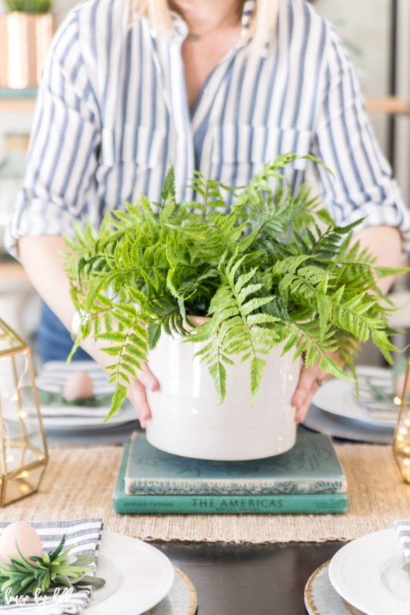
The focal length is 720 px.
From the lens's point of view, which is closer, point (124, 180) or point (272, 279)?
point (272, 279)

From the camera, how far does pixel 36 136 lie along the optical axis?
1262 mm

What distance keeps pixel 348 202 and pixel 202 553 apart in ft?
2.68

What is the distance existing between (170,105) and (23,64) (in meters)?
1.39

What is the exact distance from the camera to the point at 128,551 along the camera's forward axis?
636 millimetres

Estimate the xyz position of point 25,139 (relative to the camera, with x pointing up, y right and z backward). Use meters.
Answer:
(0.63, -0.67, -2.67)

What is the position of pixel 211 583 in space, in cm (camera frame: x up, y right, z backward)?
(-25, 1, -64)

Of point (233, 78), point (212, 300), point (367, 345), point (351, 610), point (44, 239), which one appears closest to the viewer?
point (351, 610)

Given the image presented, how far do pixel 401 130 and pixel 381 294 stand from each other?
7.80 ft

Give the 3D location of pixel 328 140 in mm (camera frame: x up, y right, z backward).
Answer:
(314, 233, -1344)

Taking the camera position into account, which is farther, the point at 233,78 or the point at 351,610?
the point at 233,78

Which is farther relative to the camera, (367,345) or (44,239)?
(367,345)

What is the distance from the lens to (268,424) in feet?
2.54

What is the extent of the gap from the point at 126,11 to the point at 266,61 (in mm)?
279

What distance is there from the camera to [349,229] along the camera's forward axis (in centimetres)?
79

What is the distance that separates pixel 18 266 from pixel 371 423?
2004mm

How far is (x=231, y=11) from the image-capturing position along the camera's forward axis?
1373 millimetres

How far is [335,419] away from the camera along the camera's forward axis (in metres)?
1.07

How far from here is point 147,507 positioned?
786 mm

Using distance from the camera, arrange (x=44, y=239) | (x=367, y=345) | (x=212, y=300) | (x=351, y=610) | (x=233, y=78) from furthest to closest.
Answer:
(x=367, y=345) > (x=233, y=78) > (x=44, y=239) > (x=212, y=300) > (x=351, y=610)

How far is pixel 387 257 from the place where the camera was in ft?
3.87

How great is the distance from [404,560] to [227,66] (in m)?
0.99

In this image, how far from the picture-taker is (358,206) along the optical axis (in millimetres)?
1334
